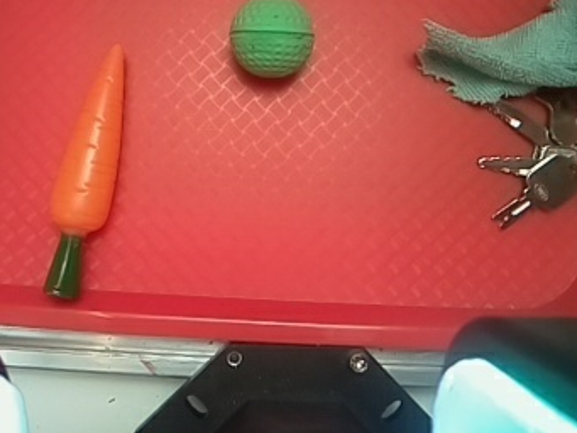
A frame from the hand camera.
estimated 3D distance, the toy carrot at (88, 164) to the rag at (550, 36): 10 inches
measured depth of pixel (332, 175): 12 inches
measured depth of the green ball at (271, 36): 11 inches
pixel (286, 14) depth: 11 inches
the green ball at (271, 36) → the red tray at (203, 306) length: 6 inches
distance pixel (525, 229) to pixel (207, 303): 7 inches
